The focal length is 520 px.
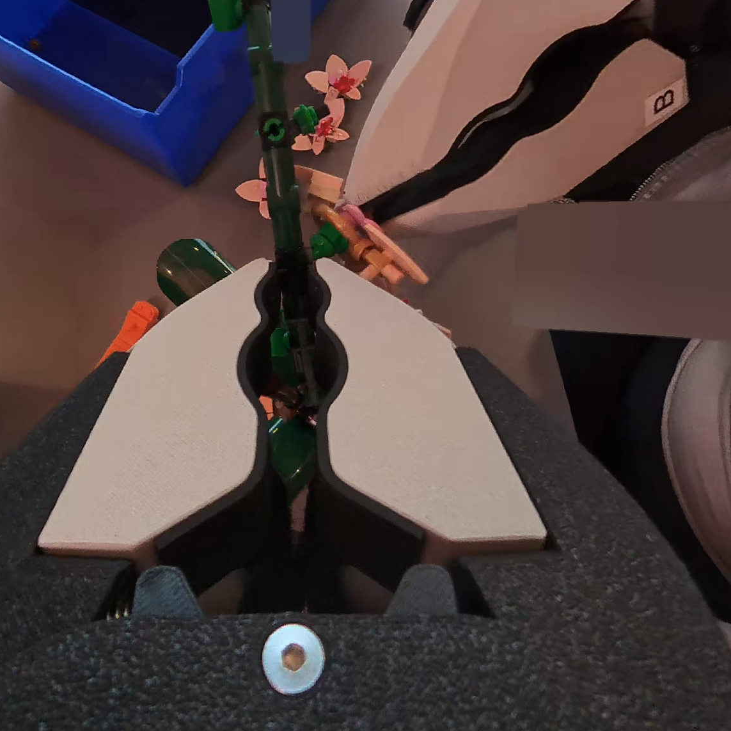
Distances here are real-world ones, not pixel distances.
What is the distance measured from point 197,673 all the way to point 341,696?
0.045 feet

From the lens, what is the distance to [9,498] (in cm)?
6.6

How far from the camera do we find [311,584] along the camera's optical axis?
0.308 meters

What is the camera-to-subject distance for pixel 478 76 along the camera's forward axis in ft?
0.373

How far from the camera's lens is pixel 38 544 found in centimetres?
6.2

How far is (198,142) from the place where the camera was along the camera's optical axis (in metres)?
0.303

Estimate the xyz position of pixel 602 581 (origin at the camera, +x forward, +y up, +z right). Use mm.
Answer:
(68, -24, 26)

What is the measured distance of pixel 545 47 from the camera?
116 mm

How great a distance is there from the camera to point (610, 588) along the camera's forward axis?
0.067 meters

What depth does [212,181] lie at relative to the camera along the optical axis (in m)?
0.342

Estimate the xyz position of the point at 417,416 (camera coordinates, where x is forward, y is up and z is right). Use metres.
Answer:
(0.085, -0.007, 0.007)

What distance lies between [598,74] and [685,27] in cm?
2.9

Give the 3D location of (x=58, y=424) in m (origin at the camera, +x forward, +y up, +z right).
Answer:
(0.077, -0.009, -0.049)

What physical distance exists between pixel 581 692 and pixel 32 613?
0.056 metres

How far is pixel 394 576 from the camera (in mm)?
76
